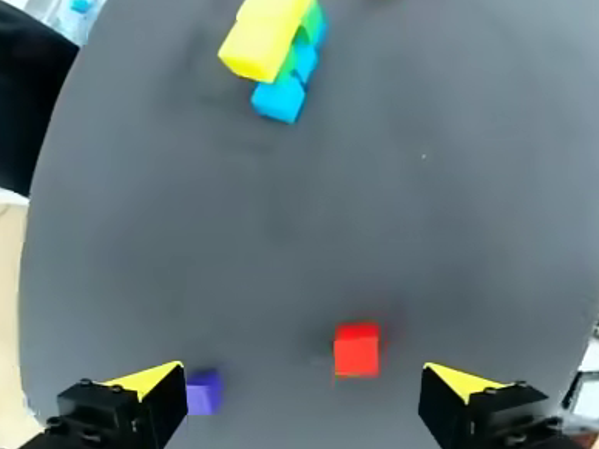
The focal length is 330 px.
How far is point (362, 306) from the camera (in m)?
0.26
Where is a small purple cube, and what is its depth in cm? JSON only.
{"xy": [204, 389], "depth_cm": 25.2}
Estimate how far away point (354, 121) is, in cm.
25.0
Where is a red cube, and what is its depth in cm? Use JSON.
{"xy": [355, 341], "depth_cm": 22.7}
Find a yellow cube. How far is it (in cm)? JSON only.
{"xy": [257, 45], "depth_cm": 17.3}
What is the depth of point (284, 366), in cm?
26.9
